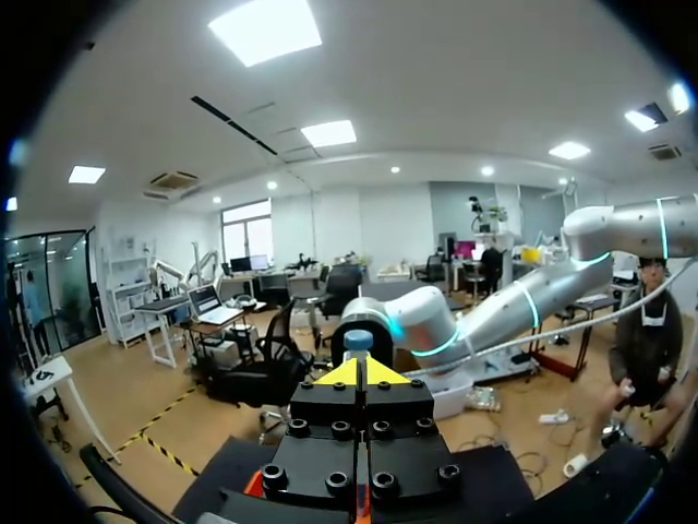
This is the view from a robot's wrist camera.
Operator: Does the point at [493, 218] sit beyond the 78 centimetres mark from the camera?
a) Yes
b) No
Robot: a
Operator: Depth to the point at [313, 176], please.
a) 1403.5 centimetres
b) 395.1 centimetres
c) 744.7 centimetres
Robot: b
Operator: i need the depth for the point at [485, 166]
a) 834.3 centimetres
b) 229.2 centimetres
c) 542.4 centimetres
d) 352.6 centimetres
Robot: d
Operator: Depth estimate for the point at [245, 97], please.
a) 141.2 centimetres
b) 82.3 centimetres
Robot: a
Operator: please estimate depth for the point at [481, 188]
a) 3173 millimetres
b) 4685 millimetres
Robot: b
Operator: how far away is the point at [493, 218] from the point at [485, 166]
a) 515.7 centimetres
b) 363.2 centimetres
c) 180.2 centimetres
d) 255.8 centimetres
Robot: d
